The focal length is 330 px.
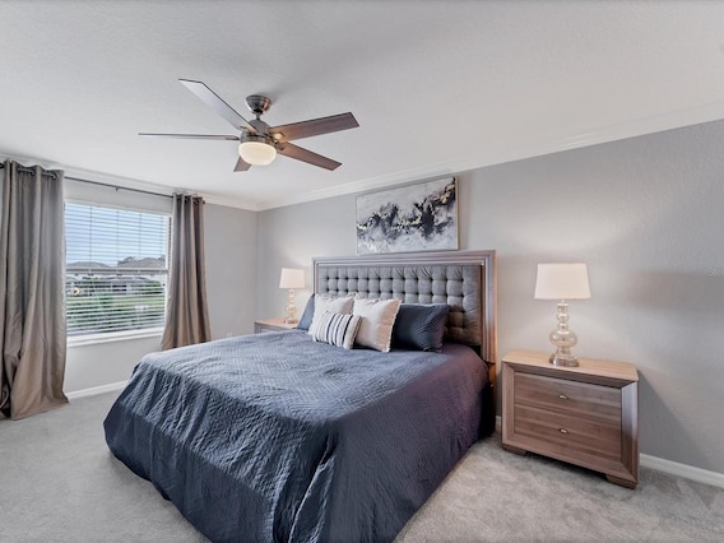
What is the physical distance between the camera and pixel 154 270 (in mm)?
4013

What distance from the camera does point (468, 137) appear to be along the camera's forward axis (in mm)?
2639

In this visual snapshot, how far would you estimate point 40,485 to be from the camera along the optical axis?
192 centimetres

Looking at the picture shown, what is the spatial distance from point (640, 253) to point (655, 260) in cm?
9

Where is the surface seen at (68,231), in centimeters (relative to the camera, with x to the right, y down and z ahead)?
(-309, -42, 334)

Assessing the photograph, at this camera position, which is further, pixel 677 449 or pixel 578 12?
pixel 677 449

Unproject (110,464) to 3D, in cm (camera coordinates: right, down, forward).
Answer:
(-171, 131, 218)

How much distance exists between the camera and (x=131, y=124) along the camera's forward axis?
2297 millimetres

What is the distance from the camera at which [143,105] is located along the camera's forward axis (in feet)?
6.66

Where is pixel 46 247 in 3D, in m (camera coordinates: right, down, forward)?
(-3.06, -0.23, 3.07)

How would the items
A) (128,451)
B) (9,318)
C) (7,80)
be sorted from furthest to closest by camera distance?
(9,318), (128,451), (7,80)

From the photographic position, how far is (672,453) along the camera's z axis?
2.30 meters

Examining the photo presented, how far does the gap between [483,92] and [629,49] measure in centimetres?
65

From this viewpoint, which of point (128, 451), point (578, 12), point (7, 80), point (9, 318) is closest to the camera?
point (578, 12)

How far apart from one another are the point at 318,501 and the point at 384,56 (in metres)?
1.99

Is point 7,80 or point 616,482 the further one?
point 616,482

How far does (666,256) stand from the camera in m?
2.33

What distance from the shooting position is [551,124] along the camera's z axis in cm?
245

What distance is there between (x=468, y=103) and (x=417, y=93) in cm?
36

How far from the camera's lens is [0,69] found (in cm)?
165

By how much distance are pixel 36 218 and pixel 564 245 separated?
4.64 meters

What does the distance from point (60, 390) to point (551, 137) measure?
195 inches

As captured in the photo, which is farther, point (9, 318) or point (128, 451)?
point (9, 318)
